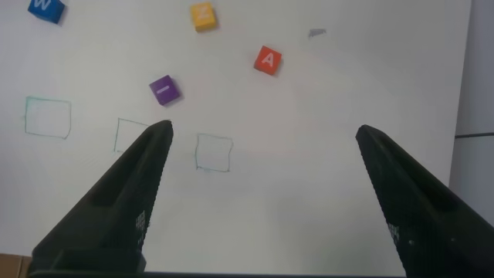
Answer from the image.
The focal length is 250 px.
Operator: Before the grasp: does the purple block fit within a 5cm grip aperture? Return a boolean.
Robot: True
